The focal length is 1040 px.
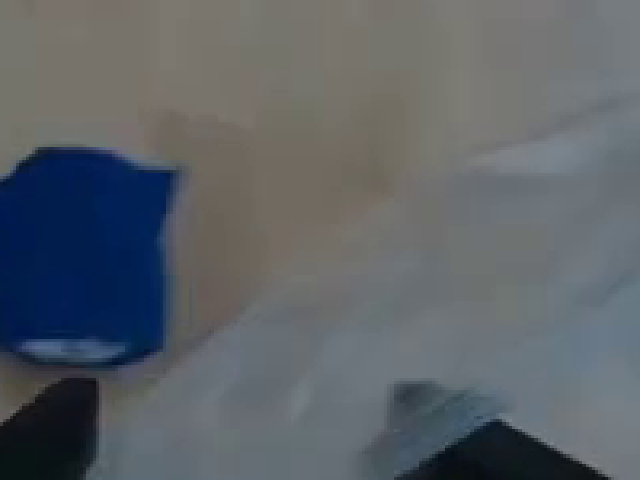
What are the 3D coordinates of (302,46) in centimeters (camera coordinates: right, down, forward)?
(-0.8, -7.1, 38.9)

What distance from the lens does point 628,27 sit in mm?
465

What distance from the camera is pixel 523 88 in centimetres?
42.7

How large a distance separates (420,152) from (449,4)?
70mm

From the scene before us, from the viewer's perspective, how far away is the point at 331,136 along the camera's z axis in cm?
38.0

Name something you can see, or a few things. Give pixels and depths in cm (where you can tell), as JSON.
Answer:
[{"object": "blue roll", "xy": [68, 260], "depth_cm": 29.1}, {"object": "bag", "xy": [619, 382]}]

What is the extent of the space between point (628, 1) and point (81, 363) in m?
0.30

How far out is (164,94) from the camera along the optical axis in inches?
14.03

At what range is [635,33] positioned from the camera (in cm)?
46.6

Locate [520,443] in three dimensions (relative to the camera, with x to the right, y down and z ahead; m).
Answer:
(0.016, 0.017, 0.091)

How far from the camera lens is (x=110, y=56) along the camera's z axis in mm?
353

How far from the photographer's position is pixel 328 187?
371 millimetres

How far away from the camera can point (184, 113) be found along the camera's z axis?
0.36m

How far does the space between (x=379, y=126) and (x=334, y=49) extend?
0.111 feet

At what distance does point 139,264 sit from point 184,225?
4.7cm
